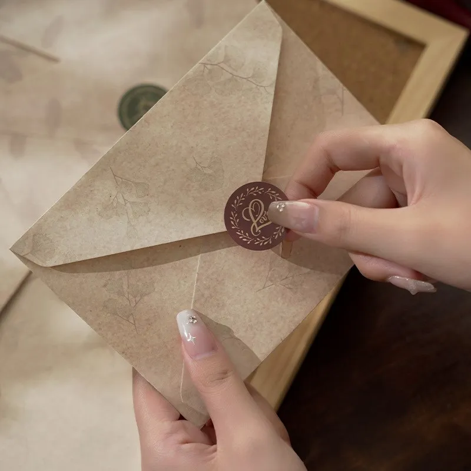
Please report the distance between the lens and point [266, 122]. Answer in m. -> approximately 0.256 meters
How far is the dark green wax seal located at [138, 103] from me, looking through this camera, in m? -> approximately 0.302 meters
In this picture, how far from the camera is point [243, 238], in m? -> approximately 0.249 meters
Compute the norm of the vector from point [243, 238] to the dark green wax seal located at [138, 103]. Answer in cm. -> approximately 9.7 centimeters
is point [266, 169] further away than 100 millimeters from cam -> yes
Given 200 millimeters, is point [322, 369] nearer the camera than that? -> no
